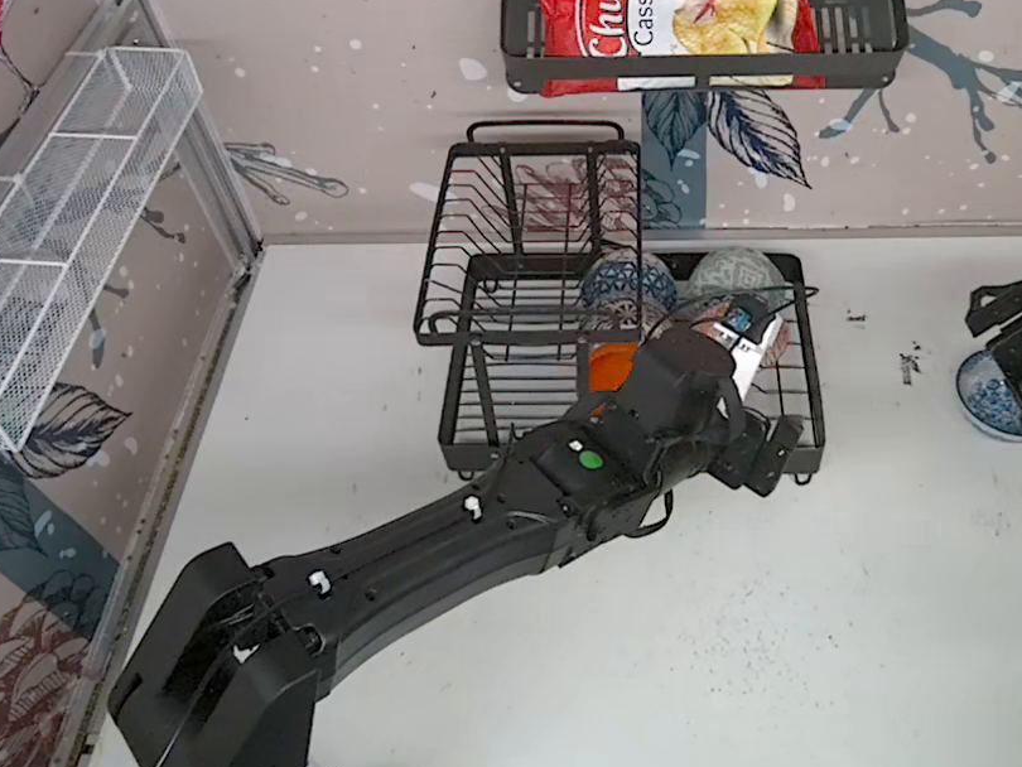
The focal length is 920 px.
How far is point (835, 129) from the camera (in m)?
1.19
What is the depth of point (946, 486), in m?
1.00
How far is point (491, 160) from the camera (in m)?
1.00
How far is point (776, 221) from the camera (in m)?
1.28
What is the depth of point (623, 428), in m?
0.62
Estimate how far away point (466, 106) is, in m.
1.15
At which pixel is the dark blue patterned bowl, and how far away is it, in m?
(630, 284), 1.140 m
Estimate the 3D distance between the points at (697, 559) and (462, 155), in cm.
49.6
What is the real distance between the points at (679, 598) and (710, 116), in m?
0.60
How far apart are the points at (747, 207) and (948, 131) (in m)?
0.28
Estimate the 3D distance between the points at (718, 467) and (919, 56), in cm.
63.4
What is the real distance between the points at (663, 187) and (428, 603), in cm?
82.3
